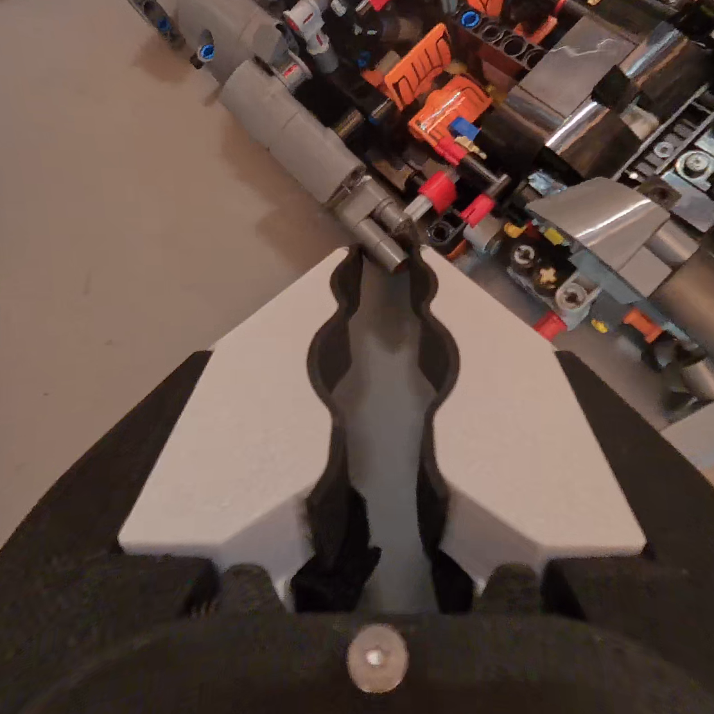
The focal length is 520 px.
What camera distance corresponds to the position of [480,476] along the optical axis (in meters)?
0.073

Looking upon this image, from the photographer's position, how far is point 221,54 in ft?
0.461

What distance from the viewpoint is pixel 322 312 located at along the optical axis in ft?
0.341

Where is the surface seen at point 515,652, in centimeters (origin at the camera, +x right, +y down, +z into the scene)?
(1.6, 2.8, 5.3)

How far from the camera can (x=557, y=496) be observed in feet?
0.230

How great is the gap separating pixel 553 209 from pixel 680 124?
39mm

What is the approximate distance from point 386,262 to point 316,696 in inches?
3.90

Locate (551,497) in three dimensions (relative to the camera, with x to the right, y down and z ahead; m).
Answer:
(0.026, 0.018, 0.070)

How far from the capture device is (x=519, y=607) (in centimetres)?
5.9

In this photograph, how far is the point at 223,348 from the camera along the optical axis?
0.096m

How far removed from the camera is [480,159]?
0.126 metres

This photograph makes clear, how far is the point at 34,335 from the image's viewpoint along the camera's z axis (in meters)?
0.209

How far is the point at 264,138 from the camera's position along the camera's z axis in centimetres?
13.6

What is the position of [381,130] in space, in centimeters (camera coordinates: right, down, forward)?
(0.7, -6.4, 13.7)
